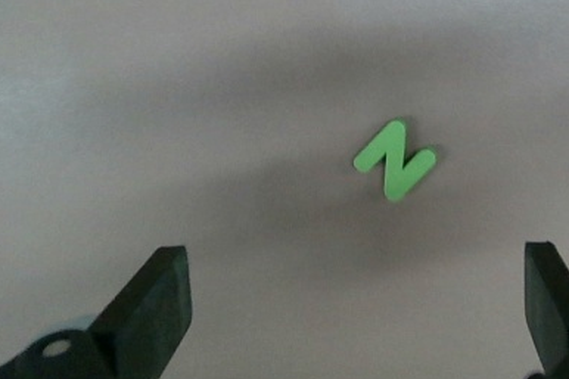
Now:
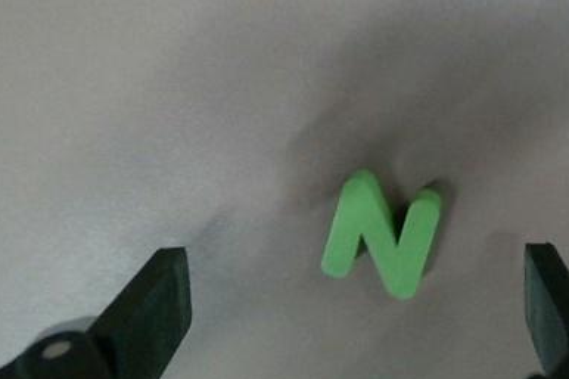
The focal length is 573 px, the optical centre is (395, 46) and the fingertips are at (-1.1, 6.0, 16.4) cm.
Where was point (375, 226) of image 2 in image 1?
[395, 152]
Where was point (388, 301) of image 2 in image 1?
[379, 198]
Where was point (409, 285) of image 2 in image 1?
[398, 192]
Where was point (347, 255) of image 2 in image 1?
[371, 161]
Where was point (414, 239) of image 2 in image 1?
[415, 168]
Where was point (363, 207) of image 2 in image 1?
[394, 139]
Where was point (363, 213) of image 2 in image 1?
[392, 142]
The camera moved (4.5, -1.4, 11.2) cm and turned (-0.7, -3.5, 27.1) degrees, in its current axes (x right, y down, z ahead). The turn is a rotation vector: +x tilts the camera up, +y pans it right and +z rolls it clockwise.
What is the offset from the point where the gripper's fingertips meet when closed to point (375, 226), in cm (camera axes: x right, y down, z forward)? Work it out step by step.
Same point in image 1: (395, 152)
Lens distortion: small
Corrected for the turn = (395, 152) rotated by (0.7, 3.5, -27.1) degrees = (476, 126)
Disparity in x = 476 - 375 = 101 px
Pixels from centre = 476 - 395 = 81 px
Depth = (focal length * move right - pixels from centre * move ahead) / disparity = (573 * 4.5 - 81 * 11.2) / 101 = (2578.5 - 907.2) / 101 = 1671.3 / 101 = 16.5 cm
Right of the camera = (x - centre x) * depth / focal length = (375 - 395) * 16.5 / 573 = -0.6 cm
Down from the camera = (y - centre y) * depth / focal length = (226 - 46) * 16.5 / 573 = 5.2 cm
From the fingertips = (right, down, depth) - fingertips = (-0.6, 5.2, 16.5) - (-1.1, 6.0, 16.4) = (0.5, -0.8, 0.1) cm
Is that point where the fingertips would close? yes
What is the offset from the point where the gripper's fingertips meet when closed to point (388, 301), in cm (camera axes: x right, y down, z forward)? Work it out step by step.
Same point in image 1: (379, 198)
Lens distortion: small
Corrected for the turn = (379, 198) rotated by (0.7, 3.5, -27.1) degrees = (482, 174)
Disparity in y = 174 - 301 = -127 px
Pixels from centre = 174 - 46 = 128 px
Depth = (focal length * move down - pixels from centre * move ahead) / disparity = (573 * (-1.4) - 128 * 11.2) / (-127) = (-802.2 - 1433.6) / (-127) = -2235.8 / (-127) = 17.6 cm
Right of the camera = (x - centre x) * depth / focal length = (388 - 395) * 17.6 / 573 = -0.2 cm
Down from the camera = (y - centre y) * depth / focal length = (301 - 46) * 17.6 / 573 = 7.8 cm
From the fingertips = (right, down, depth) - fingertips = (-0.2, 7.8, 17.6) - (-1.1, 6.0, 16.4) = (0.9, 1.8, 1.2) cm
Is that point where the fingertips would close? no
